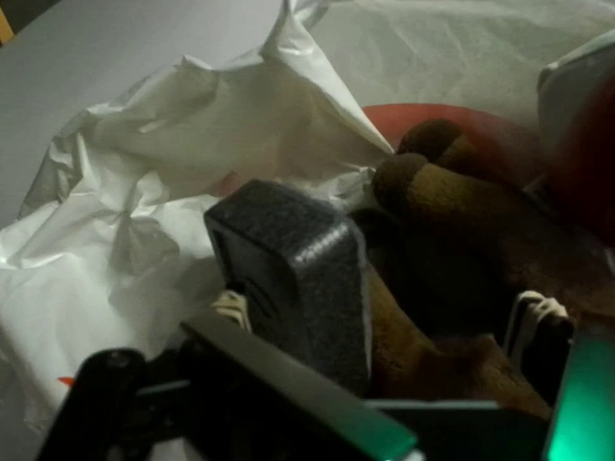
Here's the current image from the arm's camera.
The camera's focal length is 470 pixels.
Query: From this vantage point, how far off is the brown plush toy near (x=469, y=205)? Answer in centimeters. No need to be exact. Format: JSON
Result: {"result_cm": 18}
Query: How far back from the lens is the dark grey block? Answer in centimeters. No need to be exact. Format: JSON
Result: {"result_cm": 14}
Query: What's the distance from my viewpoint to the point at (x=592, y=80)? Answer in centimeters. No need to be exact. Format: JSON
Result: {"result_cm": 15}
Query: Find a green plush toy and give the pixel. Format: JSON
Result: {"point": null}
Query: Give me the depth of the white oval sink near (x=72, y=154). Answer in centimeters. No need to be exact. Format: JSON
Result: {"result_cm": null}
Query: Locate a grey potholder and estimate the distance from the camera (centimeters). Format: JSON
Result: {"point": null, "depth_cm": null}
